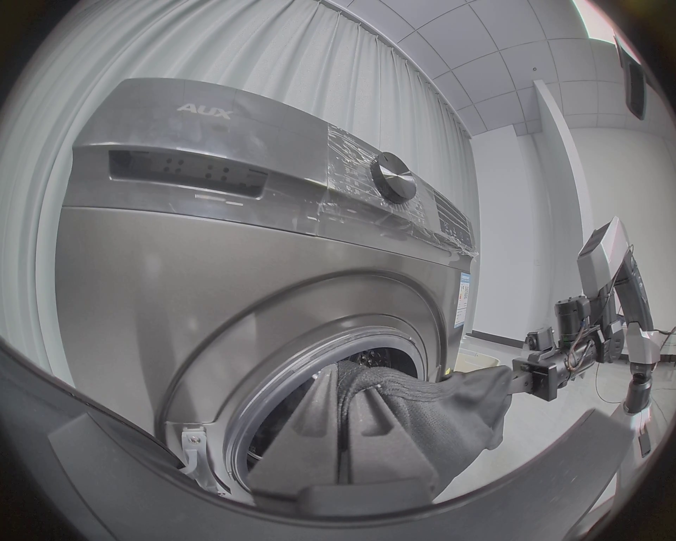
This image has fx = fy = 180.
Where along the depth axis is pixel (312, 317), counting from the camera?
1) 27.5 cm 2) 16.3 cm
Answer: 2
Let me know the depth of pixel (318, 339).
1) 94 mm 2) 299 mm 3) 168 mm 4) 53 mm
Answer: 3
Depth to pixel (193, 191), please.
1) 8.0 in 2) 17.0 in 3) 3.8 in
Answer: 3
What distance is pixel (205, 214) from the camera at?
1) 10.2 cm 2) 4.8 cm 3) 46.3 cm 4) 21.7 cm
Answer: 1
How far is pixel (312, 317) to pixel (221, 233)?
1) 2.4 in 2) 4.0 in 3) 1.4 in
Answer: 2
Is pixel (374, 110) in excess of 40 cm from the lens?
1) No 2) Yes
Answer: 2
